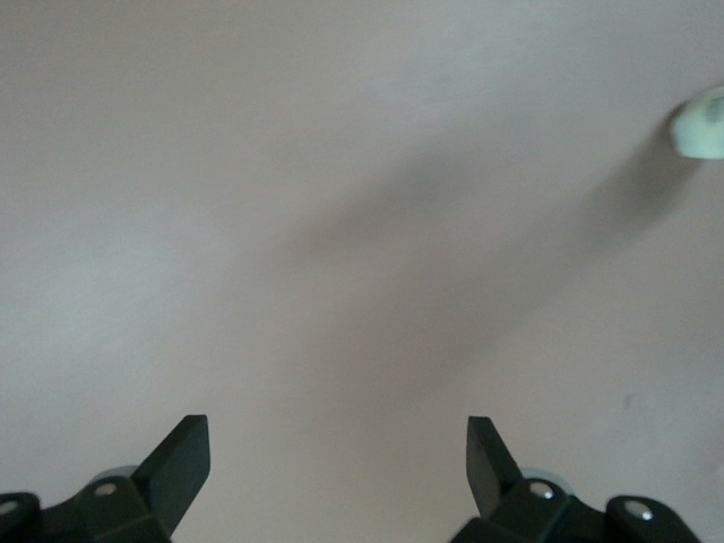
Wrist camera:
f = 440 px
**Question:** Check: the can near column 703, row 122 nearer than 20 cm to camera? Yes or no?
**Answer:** no

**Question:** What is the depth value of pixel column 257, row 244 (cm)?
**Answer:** 40.4

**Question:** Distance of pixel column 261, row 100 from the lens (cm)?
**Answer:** 38.6

